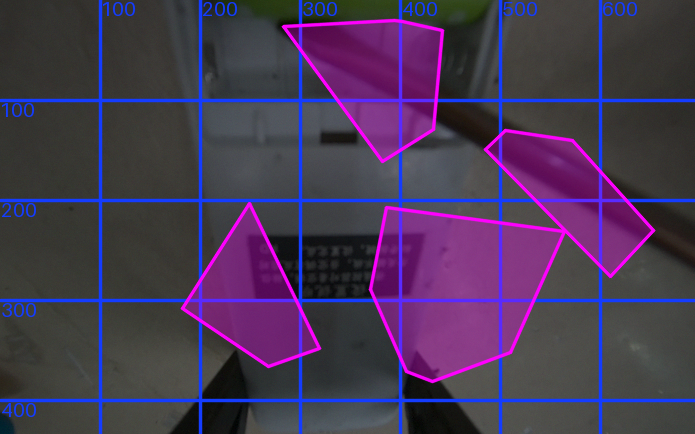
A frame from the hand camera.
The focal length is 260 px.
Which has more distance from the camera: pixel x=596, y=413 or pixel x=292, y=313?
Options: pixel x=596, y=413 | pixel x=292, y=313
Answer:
pixel x=596, y=413
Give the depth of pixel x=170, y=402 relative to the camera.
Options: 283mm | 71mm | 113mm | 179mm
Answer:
113mm
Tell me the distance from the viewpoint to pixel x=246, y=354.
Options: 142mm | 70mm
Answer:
70mm
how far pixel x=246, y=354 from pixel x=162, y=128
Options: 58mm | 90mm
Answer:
58mm
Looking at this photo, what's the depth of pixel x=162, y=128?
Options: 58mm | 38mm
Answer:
58mm
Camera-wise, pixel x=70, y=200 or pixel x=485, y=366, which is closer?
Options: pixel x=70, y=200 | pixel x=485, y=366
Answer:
pixel x=70, y=200
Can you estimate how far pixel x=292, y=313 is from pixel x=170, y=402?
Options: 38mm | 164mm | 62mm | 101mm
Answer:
101mm
